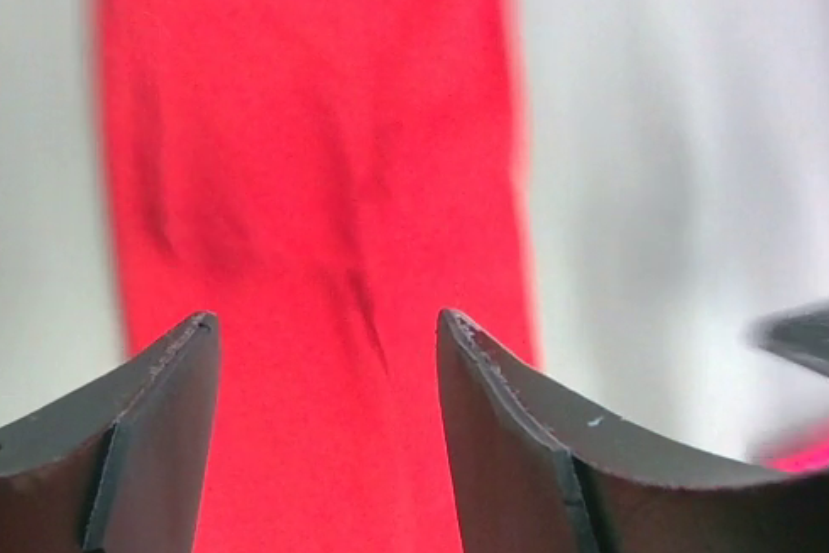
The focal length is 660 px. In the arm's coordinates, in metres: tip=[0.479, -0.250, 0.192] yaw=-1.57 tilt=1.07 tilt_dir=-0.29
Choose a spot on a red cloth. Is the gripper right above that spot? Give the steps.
Red cloth: pixel (310, 110)
Spot straight below the gripper: (167, 328)
Error right in the image ≈ 0.065 m
Error up in the image ≈ 0.105 m
Image right, in the arm's axes = (cos(yaw), sin(yaw)) = (cos(-1.57), sin(-1.57)) = (0.001, -1.000)
Image up, in the arm's axes = (-sin(yaw), cos(yaw)) = (1.000, 0.001)
Move = error right × image right + error up × image up = 0.065 × (0.001, -1.000) + 0.105 × (1.000, 0.001) = (0.105, -0.065) m
Target = tip + move = (0.479, -0.250) + (0.105, -0.065) = (0.584, -0.315) m
Distance to move = √(0.105² + (-0.065)²) = 0.123 m
Lined up (within 0.02 m)? 0.123 ≥ 0.02, so no
